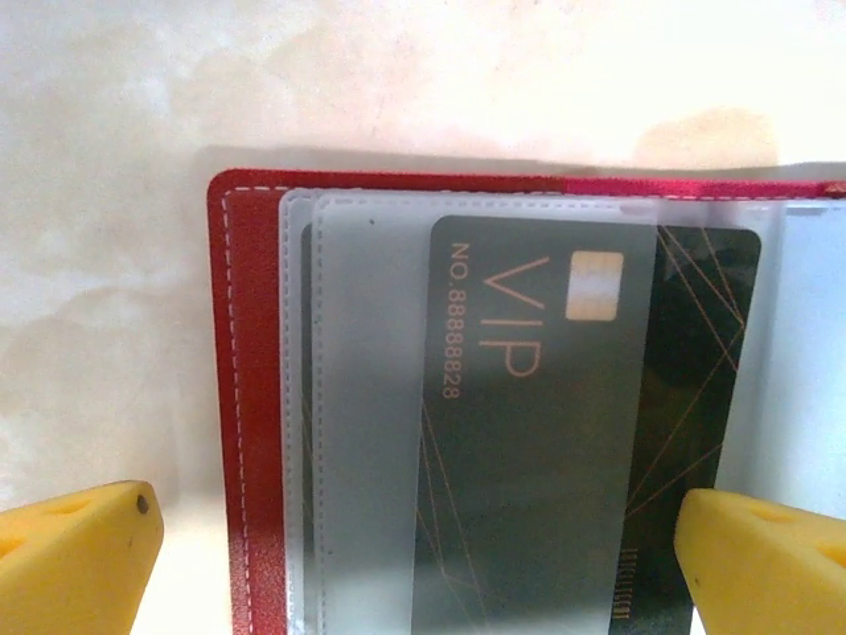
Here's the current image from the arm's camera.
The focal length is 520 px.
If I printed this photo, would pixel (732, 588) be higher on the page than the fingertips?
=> Nope
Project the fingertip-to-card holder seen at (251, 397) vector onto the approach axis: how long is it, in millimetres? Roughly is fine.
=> Approx. 7 millimeters
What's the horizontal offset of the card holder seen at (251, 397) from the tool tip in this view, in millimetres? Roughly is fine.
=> Left 29 millimeters
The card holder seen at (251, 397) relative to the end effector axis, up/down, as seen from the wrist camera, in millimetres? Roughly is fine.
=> Up 20 millimeters
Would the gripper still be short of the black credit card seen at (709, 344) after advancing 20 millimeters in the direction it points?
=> Nope
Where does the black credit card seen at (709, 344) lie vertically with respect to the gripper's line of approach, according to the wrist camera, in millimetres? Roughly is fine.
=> Up 30 millimeters
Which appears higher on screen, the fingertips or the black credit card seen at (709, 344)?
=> The black credit card seen at (709, 344)
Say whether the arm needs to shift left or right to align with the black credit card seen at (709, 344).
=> Right
